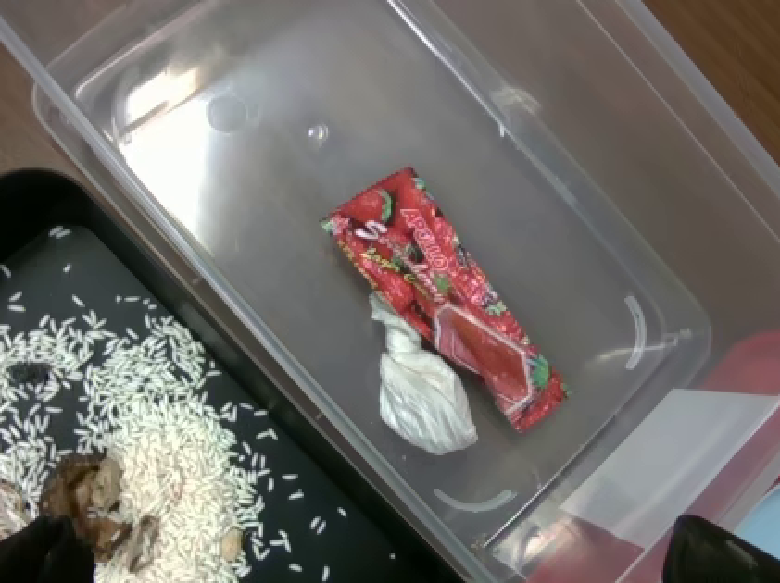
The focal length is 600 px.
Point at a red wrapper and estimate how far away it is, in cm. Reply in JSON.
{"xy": [445, 295], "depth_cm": 28.0}
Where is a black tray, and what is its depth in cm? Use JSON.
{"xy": [339, 554], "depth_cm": 27.7}
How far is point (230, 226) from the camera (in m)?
0.286
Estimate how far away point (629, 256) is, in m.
0.320
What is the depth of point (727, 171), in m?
0.241
